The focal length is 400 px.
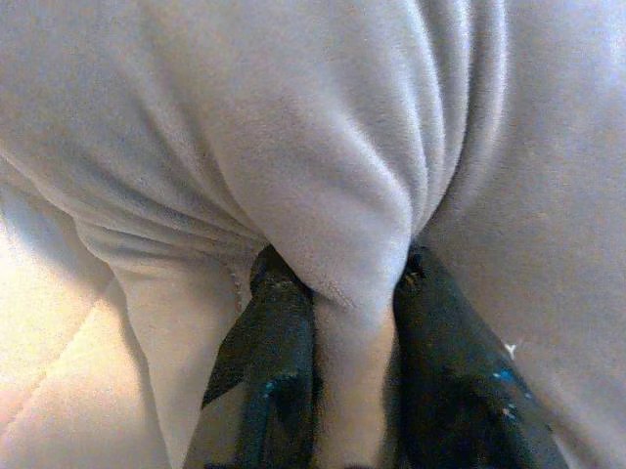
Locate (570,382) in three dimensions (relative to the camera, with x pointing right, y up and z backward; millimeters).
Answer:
(53, -31, -84)

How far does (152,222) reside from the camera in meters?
0.09

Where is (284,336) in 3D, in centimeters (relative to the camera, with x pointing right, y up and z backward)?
(-0.5, -1.6, -6.3)

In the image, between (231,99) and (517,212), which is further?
(517,212)

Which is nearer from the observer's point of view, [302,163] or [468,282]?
[302,163]

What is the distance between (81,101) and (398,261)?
0.201 ft

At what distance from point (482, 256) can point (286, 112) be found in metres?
0.06

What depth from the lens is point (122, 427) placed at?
4.73 inches

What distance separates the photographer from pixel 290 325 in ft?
0.21

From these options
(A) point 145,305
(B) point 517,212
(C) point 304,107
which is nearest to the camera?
(C) point 304,107

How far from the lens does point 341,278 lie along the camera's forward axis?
0.230 feet

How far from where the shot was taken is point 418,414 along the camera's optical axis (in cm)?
6.5

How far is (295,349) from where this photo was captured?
0.06 m

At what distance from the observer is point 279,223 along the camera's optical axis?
2.77 inches

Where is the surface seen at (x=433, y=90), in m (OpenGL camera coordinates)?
(0.020, 0.025, -0.068)

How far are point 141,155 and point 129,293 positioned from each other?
0.05 metres

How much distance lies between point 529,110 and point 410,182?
29 millimetres

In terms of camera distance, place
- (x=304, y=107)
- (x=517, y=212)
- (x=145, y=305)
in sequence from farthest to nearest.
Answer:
(x=145, y=305)
(x=517, y=212)
(x=304, y=107)

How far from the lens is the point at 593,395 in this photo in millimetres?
82

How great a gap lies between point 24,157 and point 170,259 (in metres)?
0.04

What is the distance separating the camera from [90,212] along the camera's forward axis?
0.300 feet

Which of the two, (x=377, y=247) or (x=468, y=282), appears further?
(x=468, y=282)

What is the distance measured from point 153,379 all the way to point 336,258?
72 millimetres
